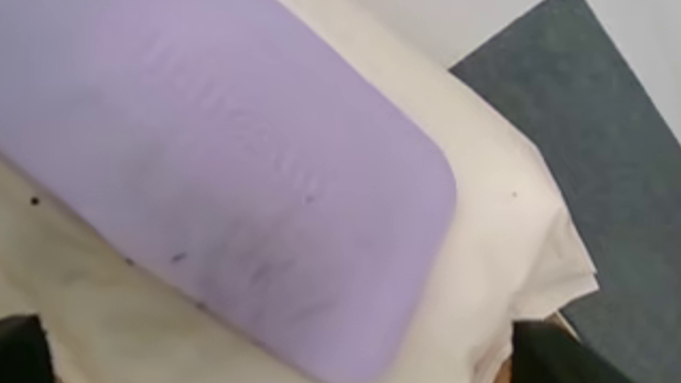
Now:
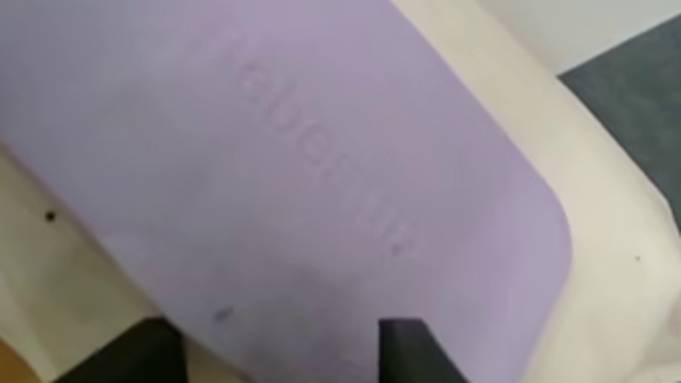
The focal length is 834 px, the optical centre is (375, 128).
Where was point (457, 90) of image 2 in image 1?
[330, 81]
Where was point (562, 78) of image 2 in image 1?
[445, 75]
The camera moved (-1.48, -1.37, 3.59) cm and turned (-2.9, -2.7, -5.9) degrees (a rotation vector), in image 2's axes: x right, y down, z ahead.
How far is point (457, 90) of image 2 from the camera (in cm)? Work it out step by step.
In image 1: (330, 81)
Lens distortion: small
Corrected for the turn = (330, 81) rotated by (2.9, 2.7, 5.9) degrees = (376, 36)
Disparity in x = 376 − 457 = -81 px
Pixels from centre = 376 − 375 = 1 px
Depth = (focal length × move right − pixels from centre × move ahead) ÷ disparity = (834 × (-1.48) − 1 × 3.59) ÷ (-81) = (-1234.32 − 3.59) ÷ (-81) = -1237.91 ÷ (-81) = 15.3 cm
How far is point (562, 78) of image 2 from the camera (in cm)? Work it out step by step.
In image 1: (445, 75)
Lens distortion: small
Corrected for the turn = (445, 75) rotated by (2.9, 2.7, 5.9) degrees = (492, 42)
Disparity in x = 492 − 562 = -70 px
Pixels from centre = 492 − 375 = 117 px
Depth = (focal length × move right − pixels from centre × move ahead) ÷ disparity = (834 × (-1.48) − 117 × 3.59) ÷ (-70) = (-1234.32 − 420.03) ÷ (-70) = -1654.35 ÷ (-70) = 23.6 cm
